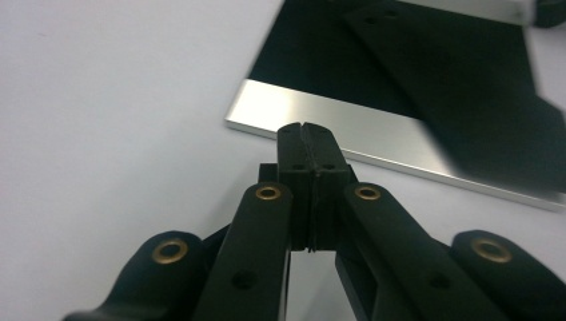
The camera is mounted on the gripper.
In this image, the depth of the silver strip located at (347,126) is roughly 150 mm.
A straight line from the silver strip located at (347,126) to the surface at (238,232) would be 104 mm long.
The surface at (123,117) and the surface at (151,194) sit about 48 mm from each other.
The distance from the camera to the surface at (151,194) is 128 mm.
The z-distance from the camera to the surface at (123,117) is 148 mm.
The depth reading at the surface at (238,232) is 61 mm.
